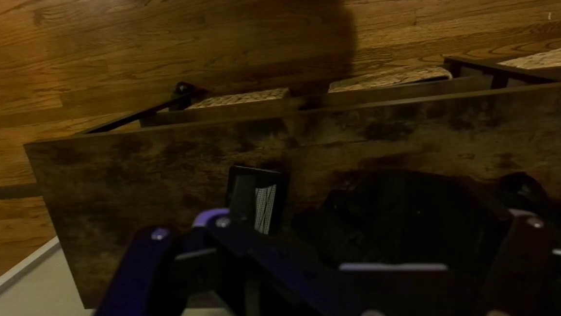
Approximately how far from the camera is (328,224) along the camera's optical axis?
46.9cm

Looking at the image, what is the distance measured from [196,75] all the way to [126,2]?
0.347 m

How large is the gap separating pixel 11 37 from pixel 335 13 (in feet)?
4.054

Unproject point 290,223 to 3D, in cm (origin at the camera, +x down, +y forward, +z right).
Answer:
(11.0, 59.6, 1.6)

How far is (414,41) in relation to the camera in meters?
1.178

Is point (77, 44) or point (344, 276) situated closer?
point (344, 276)

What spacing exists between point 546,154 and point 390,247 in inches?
11.16

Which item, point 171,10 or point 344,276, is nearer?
point 344,276

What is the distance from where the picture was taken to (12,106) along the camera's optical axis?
1492 mm

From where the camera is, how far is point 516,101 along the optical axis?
1.570ft

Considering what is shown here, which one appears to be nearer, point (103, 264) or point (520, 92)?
point (520, 92)

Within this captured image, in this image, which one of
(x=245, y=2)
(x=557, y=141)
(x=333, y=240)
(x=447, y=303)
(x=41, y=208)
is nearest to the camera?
(x=447, y=303)

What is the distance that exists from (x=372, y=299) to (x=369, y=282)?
1.5cm

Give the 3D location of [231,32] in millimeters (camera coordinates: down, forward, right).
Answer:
(-442, 1260, -174)

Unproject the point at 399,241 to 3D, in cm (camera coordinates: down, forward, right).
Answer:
(9.8, 41.3, 13.9)

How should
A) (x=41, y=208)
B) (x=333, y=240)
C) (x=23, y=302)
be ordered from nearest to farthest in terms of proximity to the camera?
1. (x=333, y=240)
2. (x=23, y=302)
3. (x=41, y=208)

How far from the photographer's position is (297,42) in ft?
4.055

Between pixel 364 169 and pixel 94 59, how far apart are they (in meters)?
1.240

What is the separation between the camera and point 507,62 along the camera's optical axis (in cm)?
104.4

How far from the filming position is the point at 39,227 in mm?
1689

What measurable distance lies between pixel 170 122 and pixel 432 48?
871 mm

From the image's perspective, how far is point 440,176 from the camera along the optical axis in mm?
488

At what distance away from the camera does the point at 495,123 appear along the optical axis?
0.492 metres
